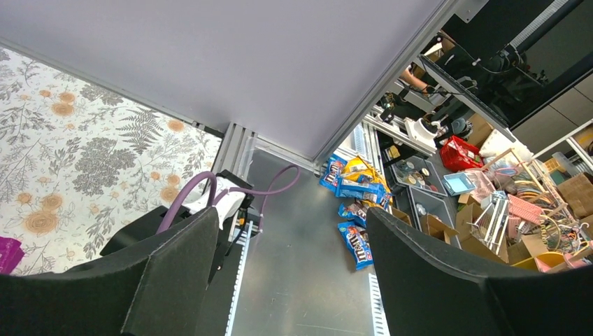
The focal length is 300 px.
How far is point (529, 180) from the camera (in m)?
2.982
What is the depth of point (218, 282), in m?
0.589
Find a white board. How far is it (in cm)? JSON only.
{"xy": [268, 64], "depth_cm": 75.2}
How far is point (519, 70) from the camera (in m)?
4.082
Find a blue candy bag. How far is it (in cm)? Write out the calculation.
Pixel: (352, 234)
Edges: (348, 222), (367, 265)
Size in the image = sqrt((367 - 348)^2 + (265 - 222)^2) = 47 px
Physical size: about 12.7 cm
Depth = focal length * physical size / size in the image = 300 * 12.7 / 47 = 81.1 cm
